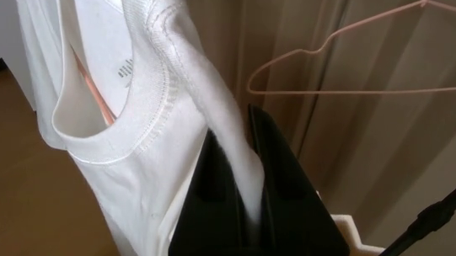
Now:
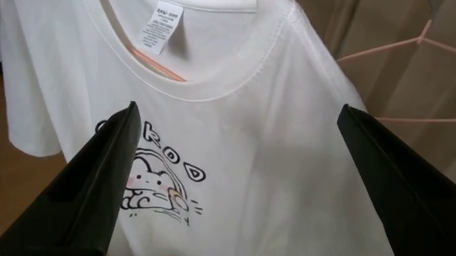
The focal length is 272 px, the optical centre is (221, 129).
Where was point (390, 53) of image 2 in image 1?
[392, 23]
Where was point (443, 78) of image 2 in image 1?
[449, 46]
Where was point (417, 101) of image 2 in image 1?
[422, 72]
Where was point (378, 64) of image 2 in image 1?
[379, 35]
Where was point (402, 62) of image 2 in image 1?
[405, 32]
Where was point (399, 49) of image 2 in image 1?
[401, 18]
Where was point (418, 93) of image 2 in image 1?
[423, 64]
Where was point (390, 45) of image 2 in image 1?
[392, 14]
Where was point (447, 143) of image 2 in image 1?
[453, 114]
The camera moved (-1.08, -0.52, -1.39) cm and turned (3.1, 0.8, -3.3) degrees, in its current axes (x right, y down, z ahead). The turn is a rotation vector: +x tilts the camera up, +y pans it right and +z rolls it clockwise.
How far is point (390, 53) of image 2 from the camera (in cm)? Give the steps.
Match in image 1: (392, 23)
Lens distortion: small
Corrected for the turn = (392, 23) rotated by (-3.1, -0.8, 3.3) degrees = (389, 50)
Shift in y = 50 - 53 = -3 px, too small to triangulate
Depth: about 73.2 cm
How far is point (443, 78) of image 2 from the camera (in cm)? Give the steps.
Match in image 1: (449, 46)
Lens distortion: too large to triangulate
Depth: about 66.0 cm
